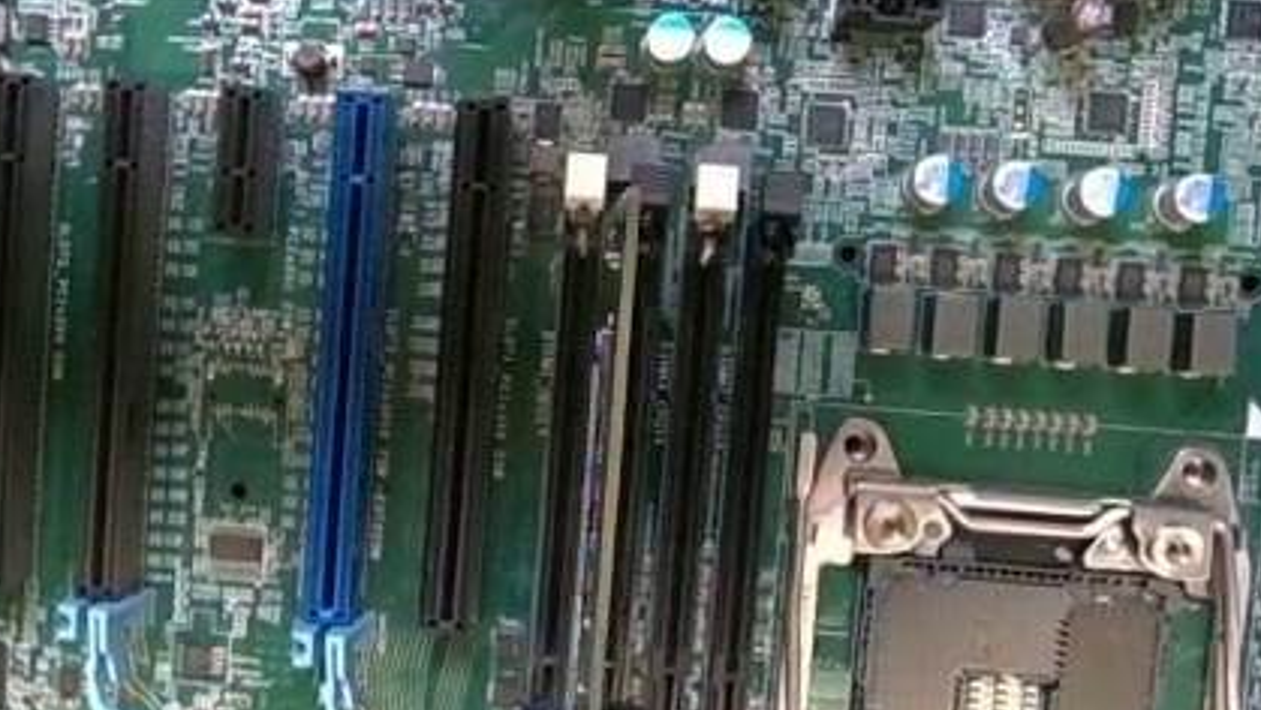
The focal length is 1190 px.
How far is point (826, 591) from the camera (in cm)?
20.2
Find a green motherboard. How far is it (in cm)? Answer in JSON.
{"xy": [242, 434], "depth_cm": 21.2}
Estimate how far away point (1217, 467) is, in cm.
19.6
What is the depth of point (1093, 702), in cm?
19.9
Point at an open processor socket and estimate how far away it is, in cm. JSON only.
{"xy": [1012, 702], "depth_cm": 20.0}
